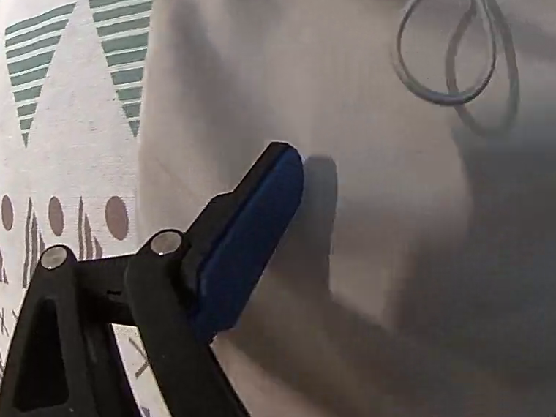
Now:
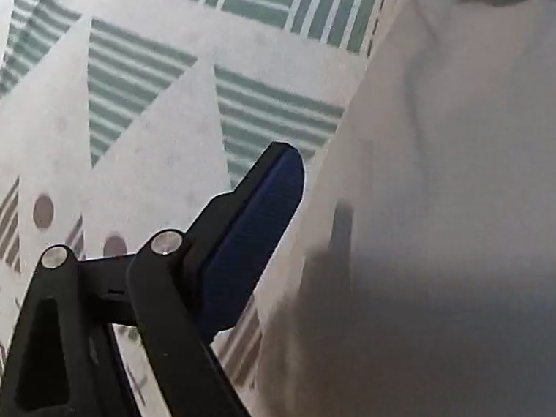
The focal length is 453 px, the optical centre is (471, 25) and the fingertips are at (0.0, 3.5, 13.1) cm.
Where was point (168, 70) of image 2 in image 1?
[58, 26]
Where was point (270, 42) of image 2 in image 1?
out of view
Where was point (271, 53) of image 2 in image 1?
out of view
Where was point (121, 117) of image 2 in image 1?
[35, 89]
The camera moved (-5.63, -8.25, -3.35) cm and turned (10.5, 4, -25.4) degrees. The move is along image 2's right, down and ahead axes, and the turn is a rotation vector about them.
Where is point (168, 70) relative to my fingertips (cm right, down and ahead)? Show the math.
Same point in image 1: (58, 26)
Lens distortion: too large to triangulate
Depth ≈ 17.6 cm
Right of the camera ≈ -14.1 cm
Down from the camera ≈ 2.1 cm
Offset = (right, down, depth) - fingertips = (-14.1, 2.1, 17.6) - (0.0, 3.5, 13.1) = (-14.1, -1.4, 4.5) cm
Between the fingers? no
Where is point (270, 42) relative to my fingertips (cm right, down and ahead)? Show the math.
Same point in image 1: out of view, so can't triangulate
Depth ≈ 20.1 cm
Right of the camera ≈ -9.6 cm
Down from the camera ≈ 0.8 cm
Offset = (right, down, depth) - fingertips = (-9.6, 0.8, 20.1) - (0.0, 3.5, 13.1) = (-9.6, -2.7, 7.0) cm
Between the fingers? no
